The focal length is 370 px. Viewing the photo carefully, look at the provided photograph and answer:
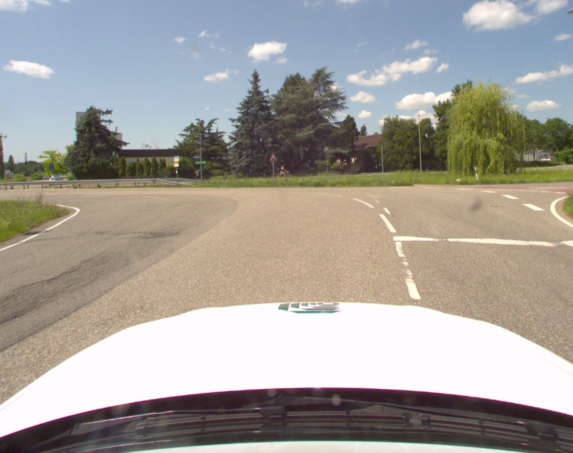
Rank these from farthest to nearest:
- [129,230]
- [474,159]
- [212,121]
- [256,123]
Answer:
[212,121] > [256,123] > [474,159] > [129,230]

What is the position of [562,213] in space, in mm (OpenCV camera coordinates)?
(7364, -344, 9698)

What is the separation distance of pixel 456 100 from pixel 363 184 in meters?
15.8

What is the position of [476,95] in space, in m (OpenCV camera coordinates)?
(18.01, -12.09, 33.12)

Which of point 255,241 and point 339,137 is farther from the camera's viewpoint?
point 339,137

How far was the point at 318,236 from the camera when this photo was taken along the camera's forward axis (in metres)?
7.64

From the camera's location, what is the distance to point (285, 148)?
176ft

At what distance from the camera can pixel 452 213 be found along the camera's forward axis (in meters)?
10.2

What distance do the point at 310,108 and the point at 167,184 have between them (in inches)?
1158

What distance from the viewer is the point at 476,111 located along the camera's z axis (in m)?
33.2

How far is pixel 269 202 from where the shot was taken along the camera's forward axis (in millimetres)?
14109

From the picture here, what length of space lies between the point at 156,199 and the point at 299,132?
37562 mm

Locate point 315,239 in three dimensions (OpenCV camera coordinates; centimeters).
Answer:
(58, 22, 748)

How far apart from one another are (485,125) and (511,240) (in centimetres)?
3194

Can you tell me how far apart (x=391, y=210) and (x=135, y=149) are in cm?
4916

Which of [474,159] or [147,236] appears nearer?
[147,236]

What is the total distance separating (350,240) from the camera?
7.20 m

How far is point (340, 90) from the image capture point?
54077mm

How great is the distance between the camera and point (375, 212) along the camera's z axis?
10969mm

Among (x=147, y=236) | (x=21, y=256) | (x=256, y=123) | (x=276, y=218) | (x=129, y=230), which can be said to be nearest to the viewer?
(x=21, y=256)

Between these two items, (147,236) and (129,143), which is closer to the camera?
(147,236)

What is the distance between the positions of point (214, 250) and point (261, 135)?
142ft

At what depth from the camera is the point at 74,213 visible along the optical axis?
14230 millimetres
